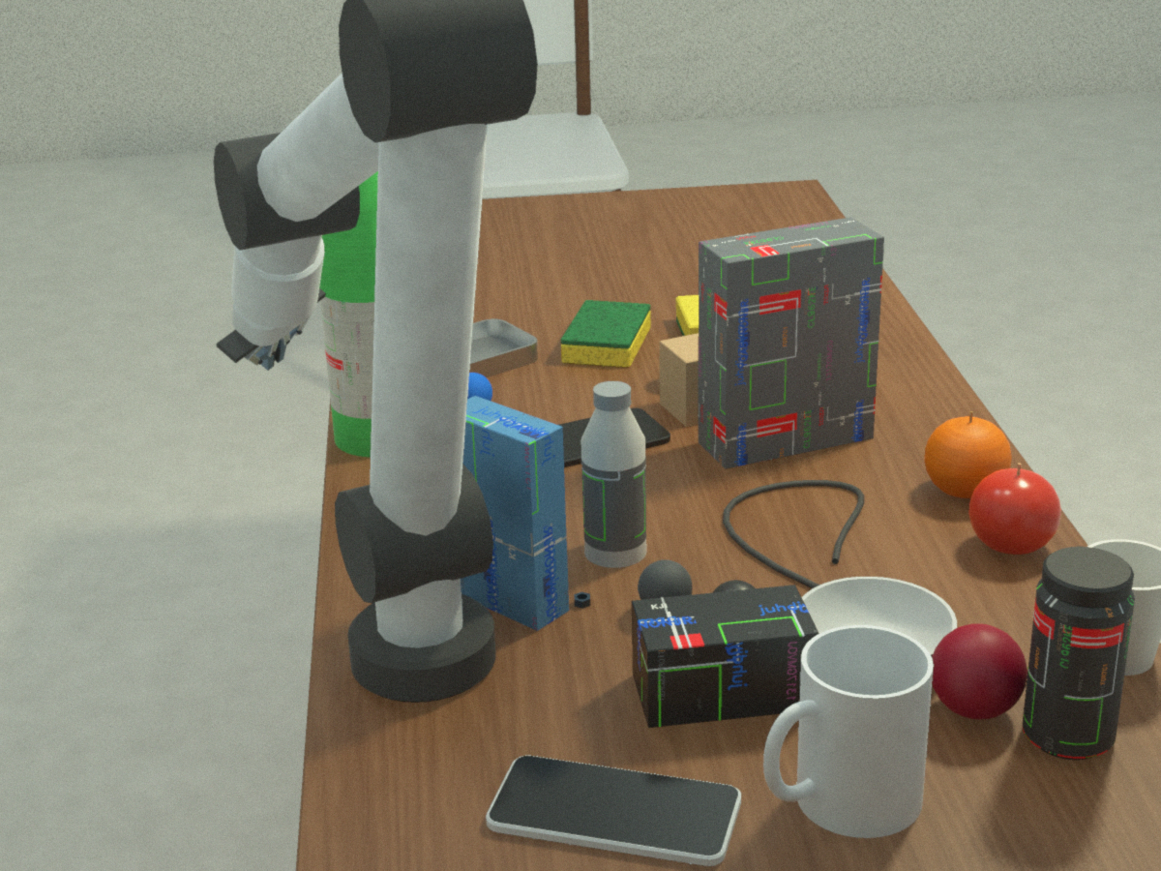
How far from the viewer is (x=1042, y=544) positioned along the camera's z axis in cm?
138.3

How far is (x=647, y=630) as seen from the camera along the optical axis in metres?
1.198

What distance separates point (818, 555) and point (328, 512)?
43.0 centimetres

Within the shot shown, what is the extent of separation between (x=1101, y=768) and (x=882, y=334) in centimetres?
75.4

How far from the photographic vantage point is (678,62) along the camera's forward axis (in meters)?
4.815

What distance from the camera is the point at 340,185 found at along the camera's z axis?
3.848ft

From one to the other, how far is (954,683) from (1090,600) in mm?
122

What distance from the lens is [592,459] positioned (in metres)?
1.366

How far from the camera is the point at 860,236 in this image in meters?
1.516

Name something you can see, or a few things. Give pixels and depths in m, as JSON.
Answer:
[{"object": "mug", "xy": [857, 733], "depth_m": 1.058}]

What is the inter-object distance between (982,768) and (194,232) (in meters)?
3.298

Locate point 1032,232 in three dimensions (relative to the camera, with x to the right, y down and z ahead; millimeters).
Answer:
(1053, -472, 3974)

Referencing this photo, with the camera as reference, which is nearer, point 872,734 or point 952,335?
point 872,734

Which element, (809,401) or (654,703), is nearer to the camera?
(654,703)

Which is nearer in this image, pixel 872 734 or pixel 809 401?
pixel 872 734

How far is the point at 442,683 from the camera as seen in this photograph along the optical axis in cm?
123.2

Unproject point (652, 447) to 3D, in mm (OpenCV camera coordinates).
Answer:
(68, 11, 1599)

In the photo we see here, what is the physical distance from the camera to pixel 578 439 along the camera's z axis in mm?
1599
